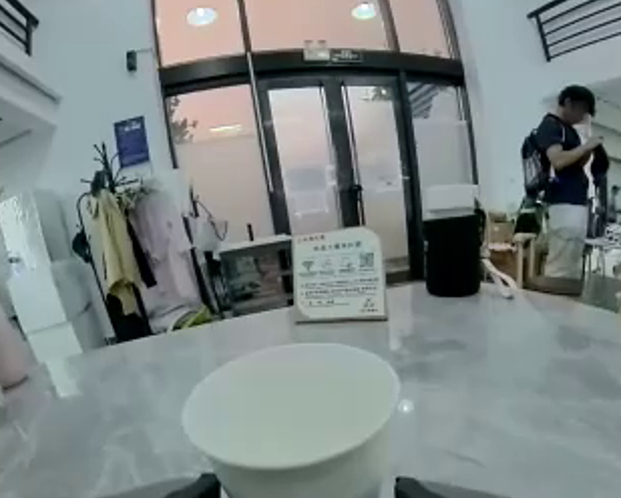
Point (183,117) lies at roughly 3.08 metres from the camera.
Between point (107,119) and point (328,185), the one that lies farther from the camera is point (328,185).
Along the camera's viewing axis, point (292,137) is 3.33 metres out.
